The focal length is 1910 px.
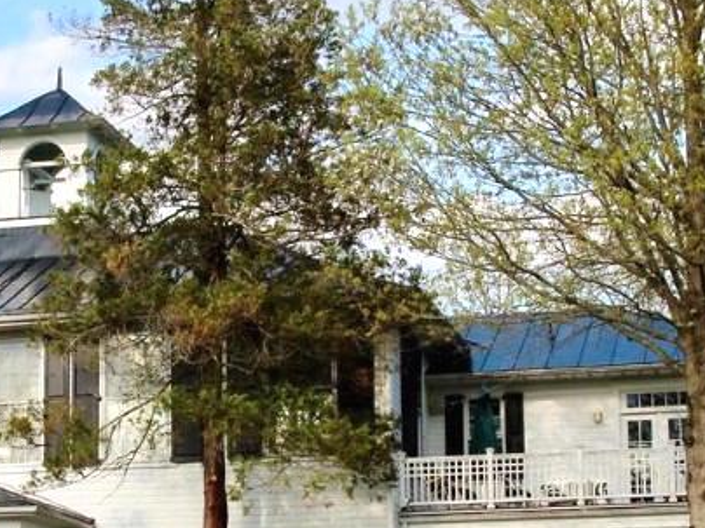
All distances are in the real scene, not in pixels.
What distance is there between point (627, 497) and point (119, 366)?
714 centimetres

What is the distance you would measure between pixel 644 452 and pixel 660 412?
178cm

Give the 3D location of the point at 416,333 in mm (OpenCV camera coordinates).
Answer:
(799, 882, 24232)

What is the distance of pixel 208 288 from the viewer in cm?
2340

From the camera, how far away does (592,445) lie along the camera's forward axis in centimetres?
2778

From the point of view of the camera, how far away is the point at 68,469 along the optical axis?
82.5 feet

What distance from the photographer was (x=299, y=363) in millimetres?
24763

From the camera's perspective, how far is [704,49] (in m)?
20.4

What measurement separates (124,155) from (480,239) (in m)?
5.30

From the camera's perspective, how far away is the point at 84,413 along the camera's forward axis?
26.4 metres

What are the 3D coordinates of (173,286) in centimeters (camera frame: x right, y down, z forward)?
(-223, 28, 2368)

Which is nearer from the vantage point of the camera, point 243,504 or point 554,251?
point 554,251

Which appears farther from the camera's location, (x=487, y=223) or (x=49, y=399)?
(x=49, y=399)

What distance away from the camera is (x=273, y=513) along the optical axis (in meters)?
26.3

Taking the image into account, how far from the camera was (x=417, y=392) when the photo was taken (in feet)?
92.1

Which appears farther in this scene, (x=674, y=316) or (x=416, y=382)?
(x=416, y=382)

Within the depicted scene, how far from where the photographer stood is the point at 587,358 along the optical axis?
28.2 m

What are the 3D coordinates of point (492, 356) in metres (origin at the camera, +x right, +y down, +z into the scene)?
(2.11, 1.39, 29.00)

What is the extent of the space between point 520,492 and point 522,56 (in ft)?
25.7

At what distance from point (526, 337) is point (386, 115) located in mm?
9153

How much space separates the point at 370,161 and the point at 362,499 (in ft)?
21.7
